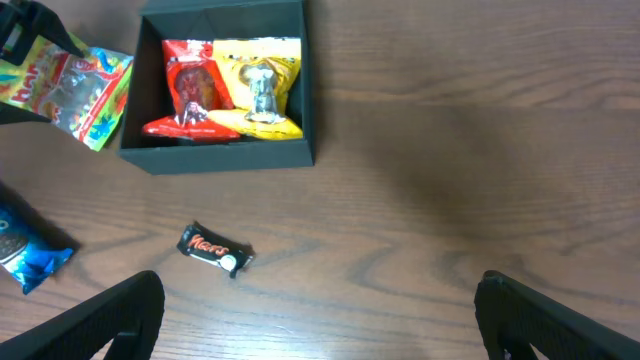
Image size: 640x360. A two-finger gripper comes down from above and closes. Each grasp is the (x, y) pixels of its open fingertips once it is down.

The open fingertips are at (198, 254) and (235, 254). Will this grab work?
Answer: No

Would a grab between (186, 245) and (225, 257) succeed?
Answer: No

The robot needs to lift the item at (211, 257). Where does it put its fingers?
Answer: [[202, 270], [222, 235]]

